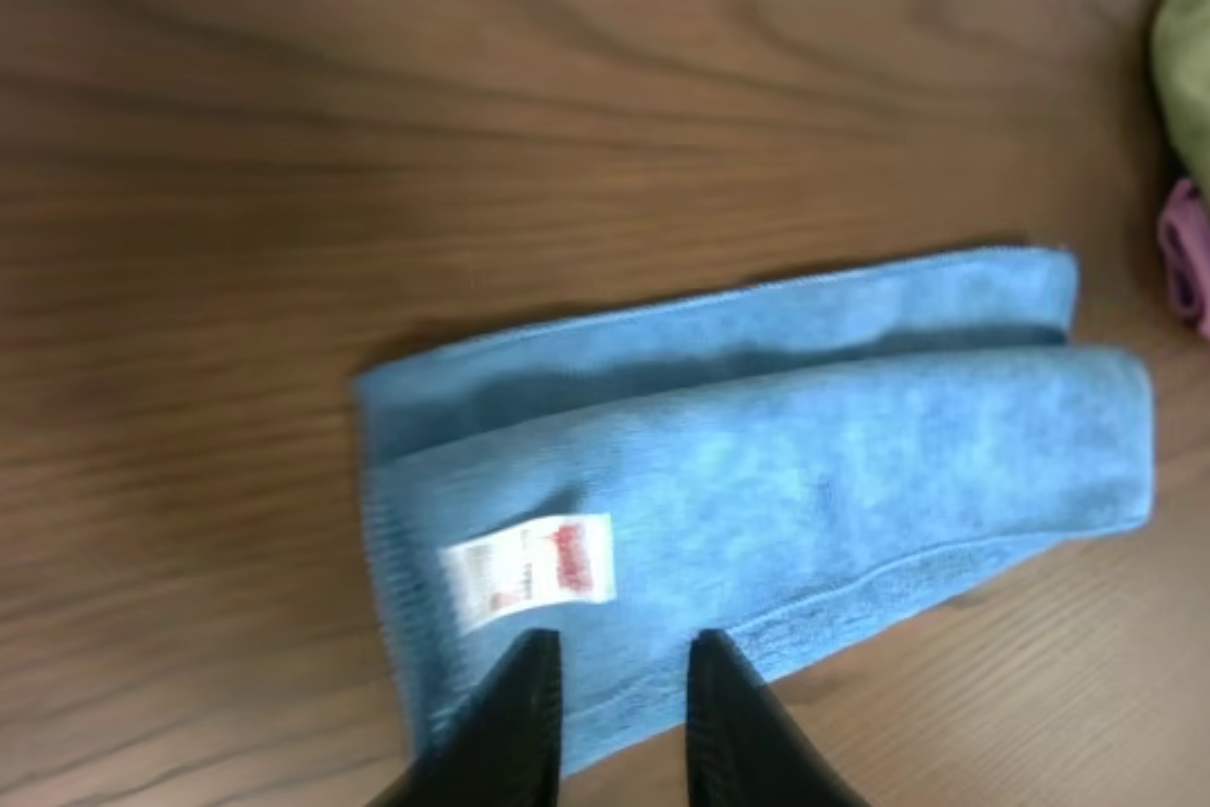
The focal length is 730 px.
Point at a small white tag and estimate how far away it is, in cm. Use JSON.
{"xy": [539, 564], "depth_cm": 17.7}
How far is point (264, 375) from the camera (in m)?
0.177
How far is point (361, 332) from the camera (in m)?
0.189
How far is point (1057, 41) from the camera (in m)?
0.355
